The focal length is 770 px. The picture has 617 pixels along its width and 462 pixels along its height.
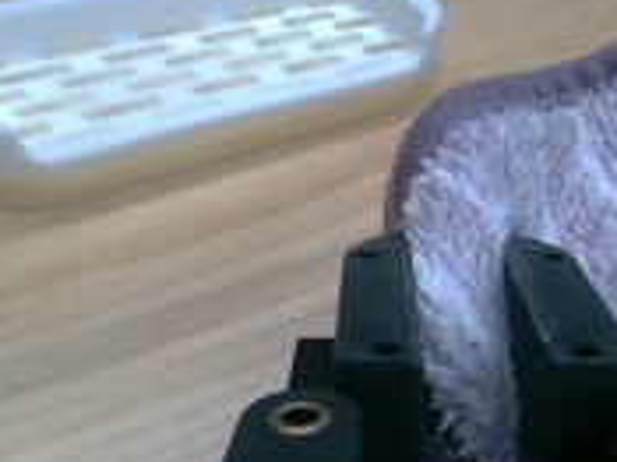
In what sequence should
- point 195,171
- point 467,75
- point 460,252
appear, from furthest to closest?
point 467,75, point 195,171, point 460,252

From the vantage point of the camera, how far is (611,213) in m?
0.112

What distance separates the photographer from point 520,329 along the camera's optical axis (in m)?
0.086

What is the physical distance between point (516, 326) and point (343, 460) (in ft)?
0.110

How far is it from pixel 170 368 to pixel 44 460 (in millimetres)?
32

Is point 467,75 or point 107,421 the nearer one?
point 107,421

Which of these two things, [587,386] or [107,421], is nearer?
[587,386]

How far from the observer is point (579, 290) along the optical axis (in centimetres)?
8.4

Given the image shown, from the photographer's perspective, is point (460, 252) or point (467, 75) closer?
point (460, 252)

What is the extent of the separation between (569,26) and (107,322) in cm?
23.5

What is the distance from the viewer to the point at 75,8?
0.243 meters

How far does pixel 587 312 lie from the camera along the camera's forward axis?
80 millimetres

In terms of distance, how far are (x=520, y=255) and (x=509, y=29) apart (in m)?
0.239

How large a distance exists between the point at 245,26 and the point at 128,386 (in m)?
0.141

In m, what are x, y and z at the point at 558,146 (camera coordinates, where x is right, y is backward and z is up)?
(0.039, -0.115, 0.013)

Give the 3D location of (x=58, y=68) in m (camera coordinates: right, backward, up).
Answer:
(-0.073, -0.233, 0.047)

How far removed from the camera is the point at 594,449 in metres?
0.072

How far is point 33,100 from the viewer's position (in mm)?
221

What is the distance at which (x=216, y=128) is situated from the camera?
0.221 meters

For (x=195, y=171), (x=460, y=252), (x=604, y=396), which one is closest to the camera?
(x=604, y=396)

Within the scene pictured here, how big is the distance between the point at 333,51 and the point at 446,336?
183 millimetres

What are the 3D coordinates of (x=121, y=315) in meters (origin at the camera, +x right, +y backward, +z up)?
(-0.043, -0.182, -0.020)

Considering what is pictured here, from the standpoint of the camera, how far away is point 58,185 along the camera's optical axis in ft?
0.664
